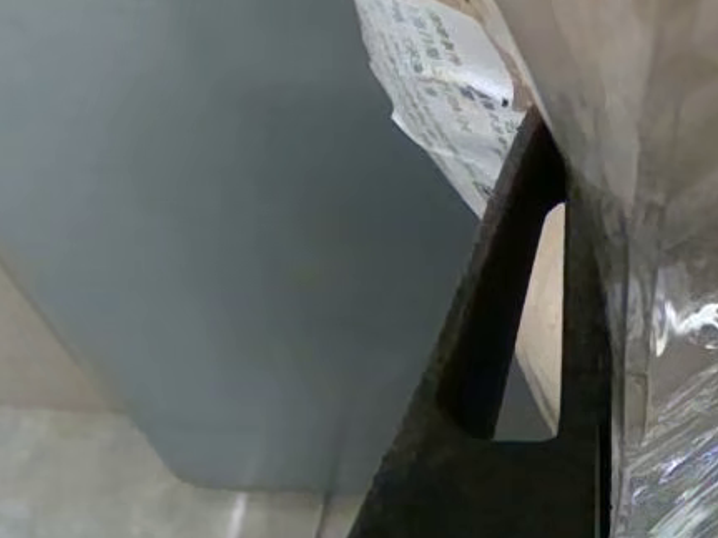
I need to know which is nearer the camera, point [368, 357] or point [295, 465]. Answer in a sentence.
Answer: It's point [368, 357].
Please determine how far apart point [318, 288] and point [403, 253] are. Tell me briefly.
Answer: About 8.5cm apart.
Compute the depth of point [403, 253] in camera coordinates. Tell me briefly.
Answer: About 77.0cm from the camera.
